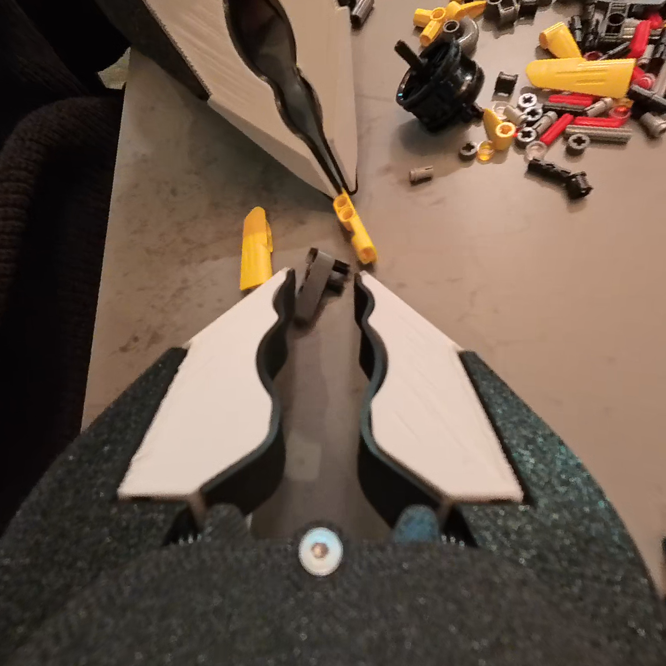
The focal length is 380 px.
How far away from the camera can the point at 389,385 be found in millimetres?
85

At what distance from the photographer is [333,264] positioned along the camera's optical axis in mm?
157

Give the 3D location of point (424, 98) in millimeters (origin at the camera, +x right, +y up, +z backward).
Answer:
(36, 94, -145)

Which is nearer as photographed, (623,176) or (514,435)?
(514,435)

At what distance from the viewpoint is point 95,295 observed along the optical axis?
20.1cm

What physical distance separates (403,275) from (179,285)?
106 millimetres

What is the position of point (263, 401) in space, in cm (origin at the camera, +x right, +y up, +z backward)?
(-1.5, -1.4, -8.1)

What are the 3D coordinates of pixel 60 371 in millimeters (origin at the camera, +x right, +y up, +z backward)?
(-141, -18, -193)

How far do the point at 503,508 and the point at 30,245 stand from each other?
9.19 inches

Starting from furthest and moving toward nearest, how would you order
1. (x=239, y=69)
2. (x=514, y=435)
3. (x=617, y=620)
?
1. (x=239, y=69)
2. (x=514, y=435)
3. (x=617, y=620)

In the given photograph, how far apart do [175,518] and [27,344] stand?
7.00 inches

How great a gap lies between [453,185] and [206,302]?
0.12 m

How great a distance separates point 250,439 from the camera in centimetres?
7.3

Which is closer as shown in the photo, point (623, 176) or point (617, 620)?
point (617, 620)

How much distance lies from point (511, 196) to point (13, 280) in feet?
0.76

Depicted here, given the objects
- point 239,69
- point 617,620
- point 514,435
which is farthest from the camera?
point 239,69

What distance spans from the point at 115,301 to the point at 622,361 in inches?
8.56

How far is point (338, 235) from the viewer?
16.9 cm

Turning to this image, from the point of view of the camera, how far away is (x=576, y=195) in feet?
0.48

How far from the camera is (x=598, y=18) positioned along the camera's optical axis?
164 millimetres

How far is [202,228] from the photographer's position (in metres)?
0.18

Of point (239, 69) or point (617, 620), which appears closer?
point (617, 620)

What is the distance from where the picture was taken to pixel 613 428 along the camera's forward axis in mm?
131
